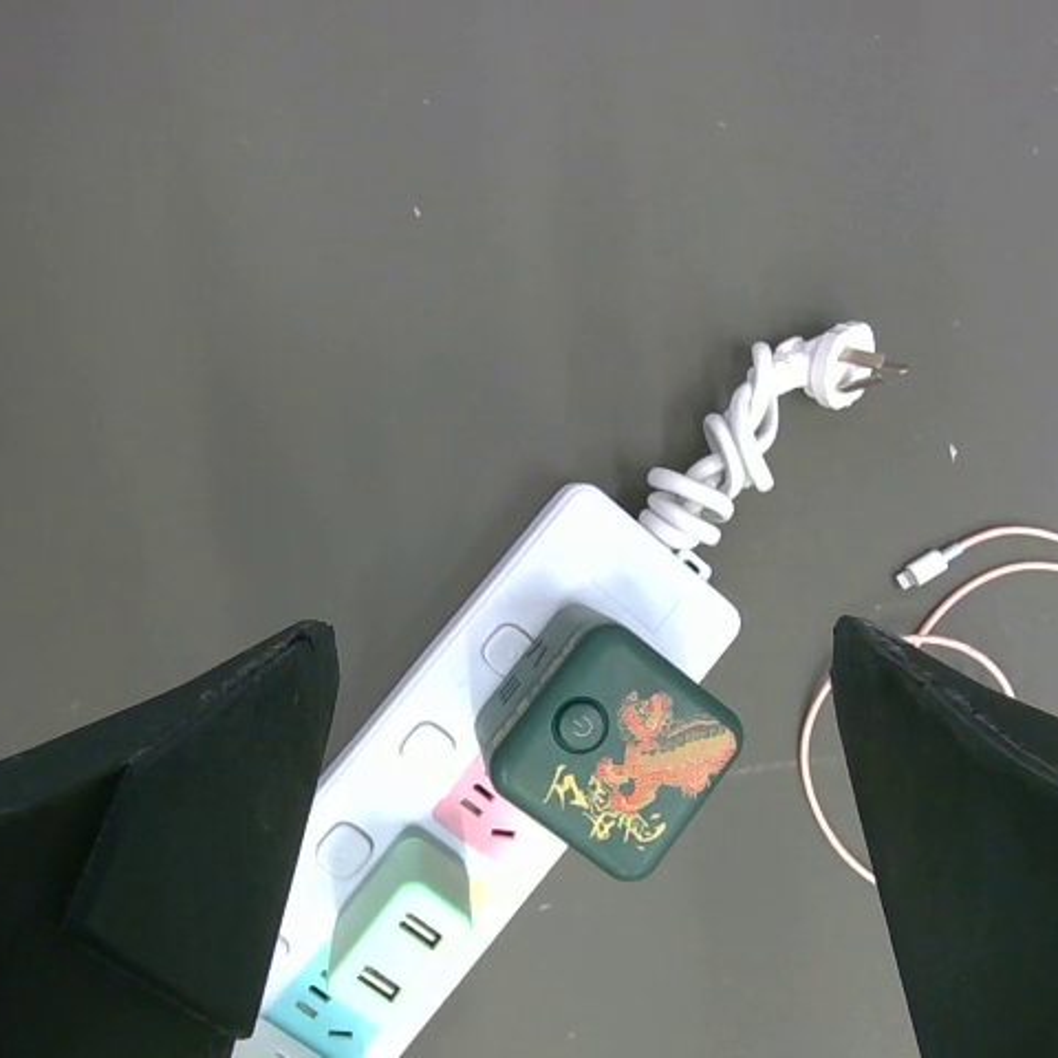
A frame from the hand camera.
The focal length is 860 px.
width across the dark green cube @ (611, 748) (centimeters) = 6.6
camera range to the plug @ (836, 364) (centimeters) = 31.0
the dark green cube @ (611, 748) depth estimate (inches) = 9.1
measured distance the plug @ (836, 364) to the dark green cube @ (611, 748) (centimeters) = 16.5
